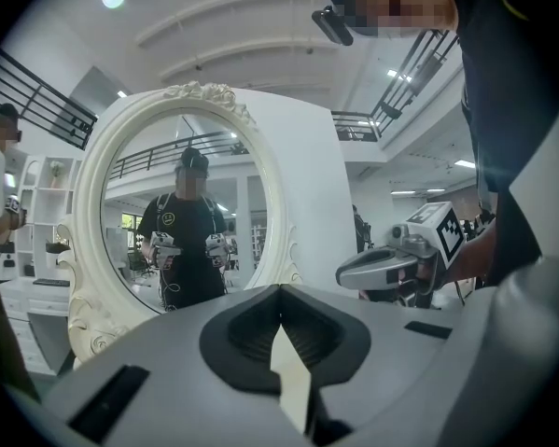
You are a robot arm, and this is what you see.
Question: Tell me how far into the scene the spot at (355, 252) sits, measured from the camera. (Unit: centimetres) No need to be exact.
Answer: Maybe 77 centimetres.

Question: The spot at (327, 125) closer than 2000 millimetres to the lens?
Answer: yes

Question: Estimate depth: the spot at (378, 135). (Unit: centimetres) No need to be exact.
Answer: 249 centimetres from the camera.

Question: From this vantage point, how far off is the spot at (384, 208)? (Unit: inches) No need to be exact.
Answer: Its depth is about 139 inches.

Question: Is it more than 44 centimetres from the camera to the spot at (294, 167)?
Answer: yes

